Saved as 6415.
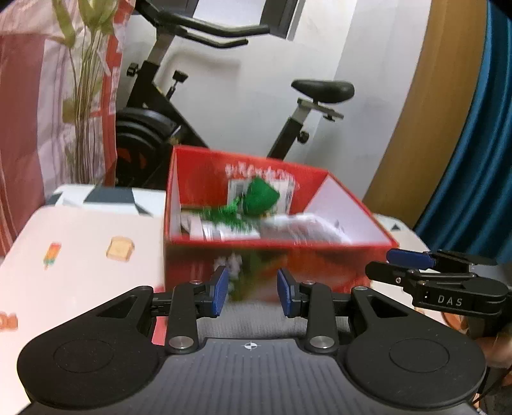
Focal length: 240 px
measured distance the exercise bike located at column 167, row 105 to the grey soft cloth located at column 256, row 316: 0.761 metres
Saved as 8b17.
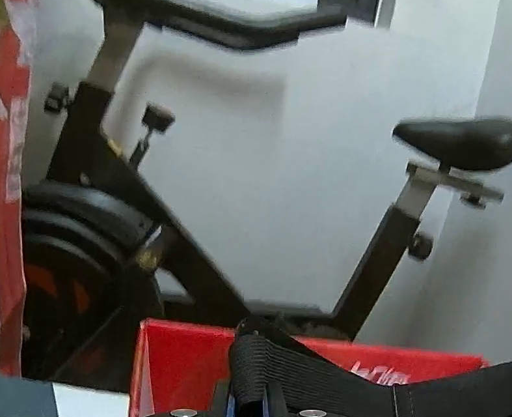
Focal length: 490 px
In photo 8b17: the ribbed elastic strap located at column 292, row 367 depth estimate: 0.160 metres
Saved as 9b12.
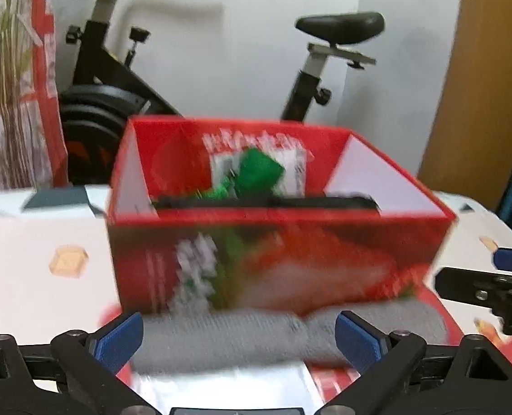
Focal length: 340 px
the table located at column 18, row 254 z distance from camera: 0.327 metres
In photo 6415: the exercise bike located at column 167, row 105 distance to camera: 0.739 metres
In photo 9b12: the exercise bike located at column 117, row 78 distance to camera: 0.780 metres
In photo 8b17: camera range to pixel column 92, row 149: 0.773 metres
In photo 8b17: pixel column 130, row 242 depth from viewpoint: 0.802 metres
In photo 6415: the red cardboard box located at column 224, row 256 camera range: 0.217 metres
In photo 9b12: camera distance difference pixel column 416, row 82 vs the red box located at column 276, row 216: 0.544 metres
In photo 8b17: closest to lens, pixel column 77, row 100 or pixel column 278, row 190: pixel column 77, row 100
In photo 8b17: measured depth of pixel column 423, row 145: 0.813 metres
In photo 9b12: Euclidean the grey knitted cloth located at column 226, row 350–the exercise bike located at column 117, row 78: 0.777 metres
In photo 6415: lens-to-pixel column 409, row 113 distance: 0.590 metres
